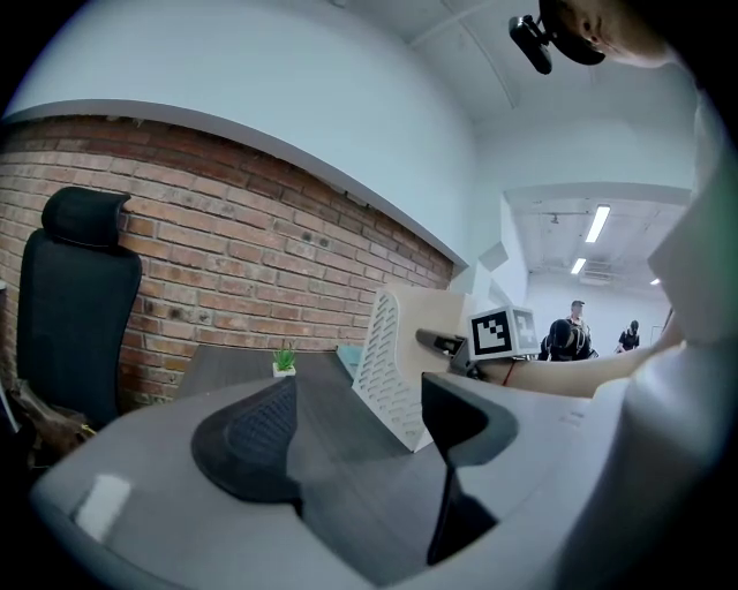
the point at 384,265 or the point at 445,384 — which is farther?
the point at 384,265

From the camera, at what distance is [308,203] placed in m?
0.598

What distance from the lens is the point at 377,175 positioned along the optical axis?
611mm

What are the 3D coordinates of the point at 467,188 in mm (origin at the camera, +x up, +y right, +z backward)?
(794, 786, -1101)

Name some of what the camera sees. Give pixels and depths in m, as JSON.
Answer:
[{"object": "folder", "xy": [429, 309], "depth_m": 0.334}]

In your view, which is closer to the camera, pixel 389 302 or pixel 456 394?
pixel 456 394

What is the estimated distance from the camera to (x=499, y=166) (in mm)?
1085

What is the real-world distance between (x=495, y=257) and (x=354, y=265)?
1172mm

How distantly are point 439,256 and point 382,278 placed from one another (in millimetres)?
574

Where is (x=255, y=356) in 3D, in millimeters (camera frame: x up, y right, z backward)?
(-213, -358, -495)

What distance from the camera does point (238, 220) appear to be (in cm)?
46.7

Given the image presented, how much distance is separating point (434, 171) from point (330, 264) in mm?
800

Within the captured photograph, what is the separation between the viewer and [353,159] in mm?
539

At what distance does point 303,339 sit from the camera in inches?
25.72

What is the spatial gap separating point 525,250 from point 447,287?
324.0cm

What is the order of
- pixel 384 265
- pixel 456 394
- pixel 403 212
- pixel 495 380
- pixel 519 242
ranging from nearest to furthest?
pixel 456 394 < pixel 495 380 < pixel 403 212 < pixel 384 265 < pixel 519 242

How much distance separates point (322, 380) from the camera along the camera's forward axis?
0.479m

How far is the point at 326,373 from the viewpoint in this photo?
528 mm
